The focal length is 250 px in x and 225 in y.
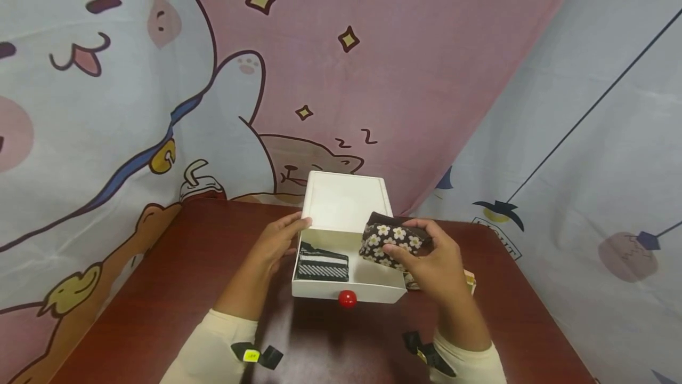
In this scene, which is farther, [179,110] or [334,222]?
[179,110]

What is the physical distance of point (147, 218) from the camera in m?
0.557

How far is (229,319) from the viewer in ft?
1.189

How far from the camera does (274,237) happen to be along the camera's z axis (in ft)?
1.373

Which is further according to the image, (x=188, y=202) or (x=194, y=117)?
(x=188, y=202)

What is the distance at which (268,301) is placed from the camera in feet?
1.814

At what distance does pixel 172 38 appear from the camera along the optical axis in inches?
18.97

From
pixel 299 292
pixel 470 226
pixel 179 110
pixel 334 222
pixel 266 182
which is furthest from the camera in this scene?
pixel 470 226

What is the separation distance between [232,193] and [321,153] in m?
0.334

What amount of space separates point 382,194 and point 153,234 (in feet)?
1.838

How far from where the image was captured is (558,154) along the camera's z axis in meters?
0.633

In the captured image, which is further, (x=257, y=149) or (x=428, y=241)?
(x=257, y=149)

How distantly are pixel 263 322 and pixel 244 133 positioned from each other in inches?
19.04

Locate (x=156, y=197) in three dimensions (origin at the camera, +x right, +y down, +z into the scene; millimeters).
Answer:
(-402, 11, 568)

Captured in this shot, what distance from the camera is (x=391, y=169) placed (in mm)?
694

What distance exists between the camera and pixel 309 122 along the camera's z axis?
600mm

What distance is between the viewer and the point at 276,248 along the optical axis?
0.411 meters

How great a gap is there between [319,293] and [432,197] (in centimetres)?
52.7

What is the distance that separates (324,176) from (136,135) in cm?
37.2

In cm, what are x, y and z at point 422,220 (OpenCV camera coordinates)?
(13.7, 4.7, 38.5)

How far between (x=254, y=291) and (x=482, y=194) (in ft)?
2.341

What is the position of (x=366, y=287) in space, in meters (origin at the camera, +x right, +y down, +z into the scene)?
(0.054, 0.171, 0.411)

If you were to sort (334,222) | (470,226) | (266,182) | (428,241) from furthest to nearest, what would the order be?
(470,226), (266,182), (334,222), (428,241)
